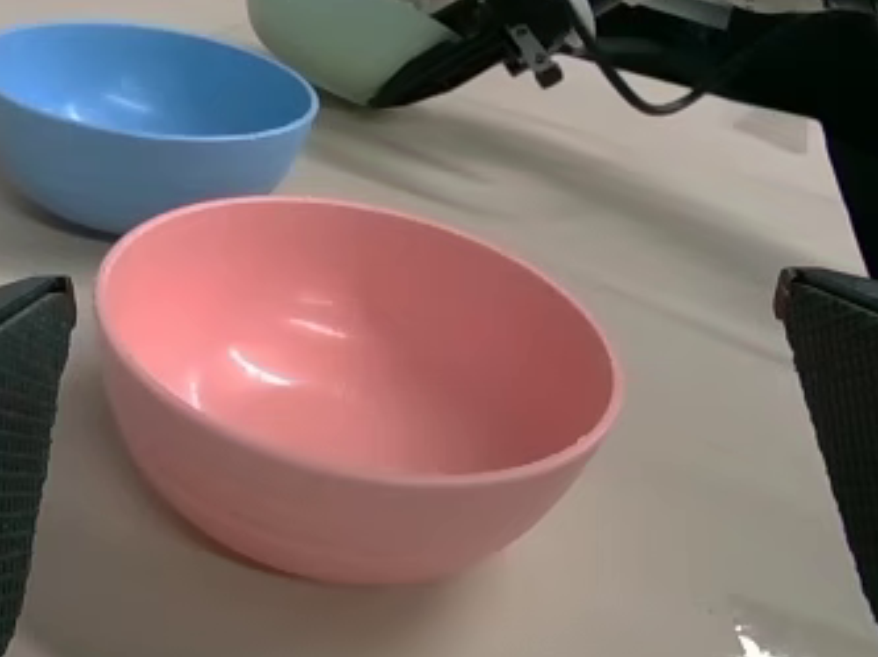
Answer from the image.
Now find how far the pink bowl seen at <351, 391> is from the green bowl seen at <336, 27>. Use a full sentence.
The vector from the green bowl seen at <336, 27> to the pink bowl seen at <351, 391> has a length of 27.4 cm.
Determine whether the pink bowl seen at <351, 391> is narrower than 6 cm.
no
